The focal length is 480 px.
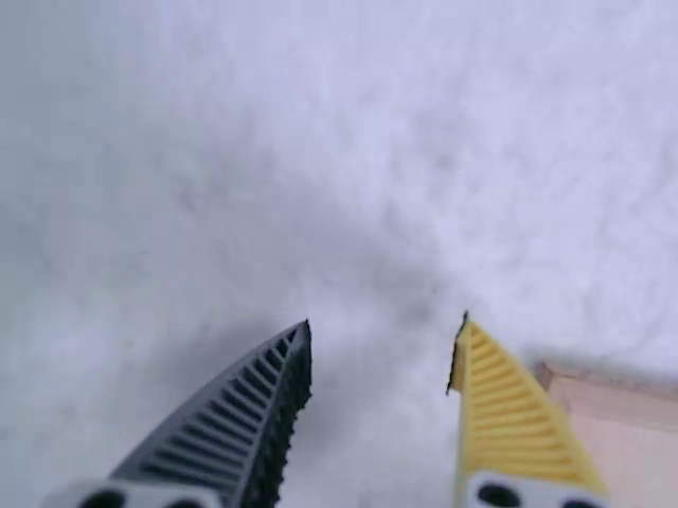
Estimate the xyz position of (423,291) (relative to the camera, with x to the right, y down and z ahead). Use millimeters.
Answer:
(23, 10, 131)

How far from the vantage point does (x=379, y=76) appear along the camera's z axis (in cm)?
11.8

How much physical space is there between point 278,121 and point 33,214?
0.069m

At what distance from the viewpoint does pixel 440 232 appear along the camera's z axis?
0.417ft

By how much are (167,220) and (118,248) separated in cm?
1.6

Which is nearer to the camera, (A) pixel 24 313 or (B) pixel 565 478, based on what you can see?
(B) pixel 565 478

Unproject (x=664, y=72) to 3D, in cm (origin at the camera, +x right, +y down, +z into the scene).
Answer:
(8.0, -4.5, 11.7)

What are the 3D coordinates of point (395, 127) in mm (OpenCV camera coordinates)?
(14, -32, 121)

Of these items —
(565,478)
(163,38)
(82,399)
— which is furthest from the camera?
(82,399)

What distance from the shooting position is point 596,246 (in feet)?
0.420

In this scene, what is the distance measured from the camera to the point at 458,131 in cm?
12.1

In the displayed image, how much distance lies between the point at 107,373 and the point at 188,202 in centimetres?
5.6

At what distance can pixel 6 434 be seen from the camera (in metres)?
0.142

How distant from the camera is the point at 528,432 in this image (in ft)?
0.276

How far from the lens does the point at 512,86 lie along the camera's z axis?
0.118 m

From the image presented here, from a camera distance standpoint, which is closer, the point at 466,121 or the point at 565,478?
the point at 565,478

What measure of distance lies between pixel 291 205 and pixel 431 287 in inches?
1.73

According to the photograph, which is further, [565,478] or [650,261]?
[650,261]

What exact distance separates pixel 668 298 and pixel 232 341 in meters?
0.121

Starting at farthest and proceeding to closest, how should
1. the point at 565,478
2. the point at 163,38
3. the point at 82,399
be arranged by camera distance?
1. the point at 82,399
2. the point at 163,38
3. the point at 565,478

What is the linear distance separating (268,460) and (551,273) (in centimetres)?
8.8

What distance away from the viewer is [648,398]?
131 millimetres

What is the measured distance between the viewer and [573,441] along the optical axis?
8.2cm
